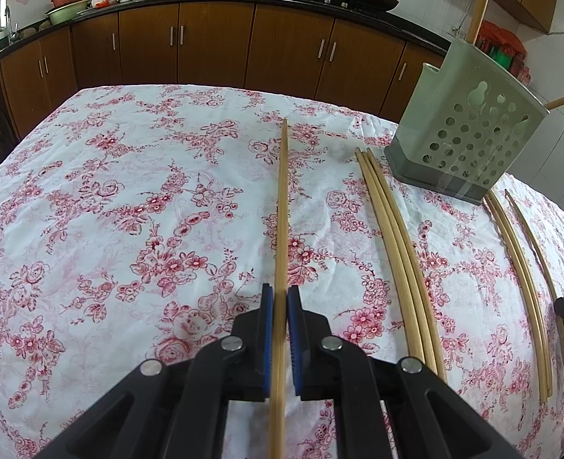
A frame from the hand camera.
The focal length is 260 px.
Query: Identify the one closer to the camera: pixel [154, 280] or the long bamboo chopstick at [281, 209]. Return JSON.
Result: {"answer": "pixel [154, 280]"}
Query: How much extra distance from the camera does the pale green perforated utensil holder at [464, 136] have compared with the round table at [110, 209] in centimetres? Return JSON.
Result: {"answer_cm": 3.1}
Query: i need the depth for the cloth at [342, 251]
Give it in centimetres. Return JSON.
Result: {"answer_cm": 15.7}
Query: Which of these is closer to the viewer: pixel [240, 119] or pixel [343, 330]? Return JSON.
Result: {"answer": "pixel [343, 330]"}
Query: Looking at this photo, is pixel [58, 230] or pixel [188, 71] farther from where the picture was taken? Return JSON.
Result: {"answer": "pixel [188, 71]"}
